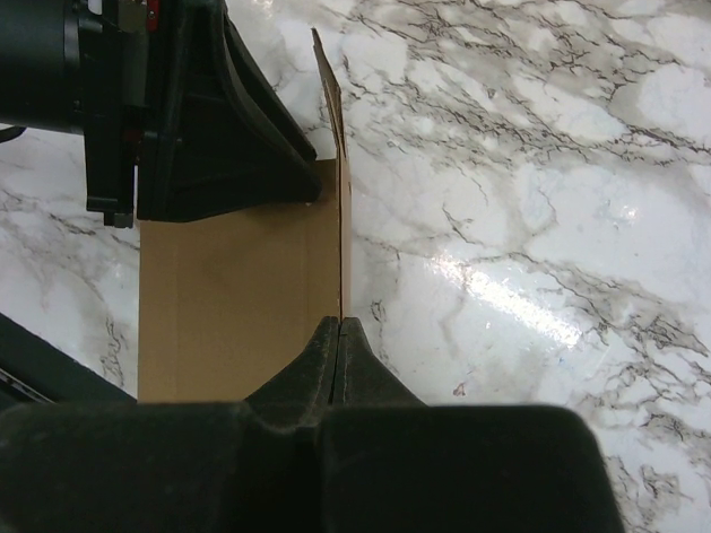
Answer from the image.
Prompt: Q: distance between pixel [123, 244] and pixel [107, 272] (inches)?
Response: 0.8 in

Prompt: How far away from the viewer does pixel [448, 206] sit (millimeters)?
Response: 270 mm

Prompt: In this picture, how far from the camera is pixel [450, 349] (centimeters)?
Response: 26.7 cm

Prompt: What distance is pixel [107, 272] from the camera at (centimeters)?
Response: 27.0 cm

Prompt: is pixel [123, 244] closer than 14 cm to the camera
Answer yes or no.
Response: no

